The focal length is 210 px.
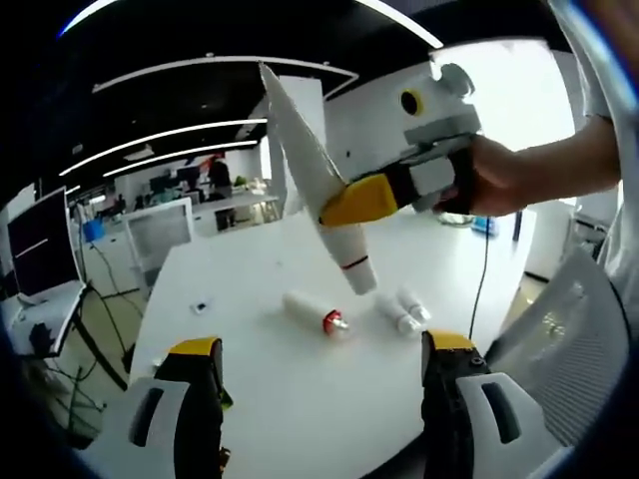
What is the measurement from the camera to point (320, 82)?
2.732 meters

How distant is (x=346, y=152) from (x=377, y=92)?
123.6 centimetres

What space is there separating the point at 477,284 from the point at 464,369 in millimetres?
501

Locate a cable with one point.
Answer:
(479, 290)

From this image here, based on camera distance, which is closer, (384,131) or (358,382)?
(358,382)

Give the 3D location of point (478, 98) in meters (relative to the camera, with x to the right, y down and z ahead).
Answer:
(1.769, -1.608, 1.503)

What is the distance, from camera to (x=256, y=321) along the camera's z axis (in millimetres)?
394

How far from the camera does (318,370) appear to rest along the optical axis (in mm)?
275

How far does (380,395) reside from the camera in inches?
8.69

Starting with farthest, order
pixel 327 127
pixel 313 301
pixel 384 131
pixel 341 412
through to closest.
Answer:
pixel 327 127 → pixel 384 131 → pixel 313 301 → pixel 341 412

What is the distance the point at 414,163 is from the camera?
12.8 cm

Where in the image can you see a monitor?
(40,249)

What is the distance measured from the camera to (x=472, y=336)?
28.1 centimetres

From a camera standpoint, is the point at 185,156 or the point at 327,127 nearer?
the point at 327,127

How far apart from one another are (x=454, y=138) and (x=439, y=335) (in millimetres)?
146

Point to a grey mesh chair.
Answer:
(574, 329)

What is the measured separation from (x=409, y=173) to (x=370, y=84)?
11.909 feet

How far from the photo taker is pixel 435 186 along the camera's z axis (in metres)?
0.126

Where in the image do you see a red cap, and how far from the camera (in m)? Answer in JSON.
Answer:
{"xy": [330, 321], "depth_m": 0.346}

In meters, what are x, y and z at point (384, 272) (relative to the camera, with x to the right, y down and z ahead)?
(0.166, 0.090, 0.552)

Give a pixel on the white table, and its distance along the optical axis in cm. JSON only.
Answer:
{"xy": [260, 399], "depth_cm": 22.2}

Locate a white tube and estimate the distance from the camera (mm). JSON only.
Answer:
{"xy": [305, 170], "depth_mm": 128}

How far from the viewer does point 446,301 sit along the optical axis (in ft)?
1.290
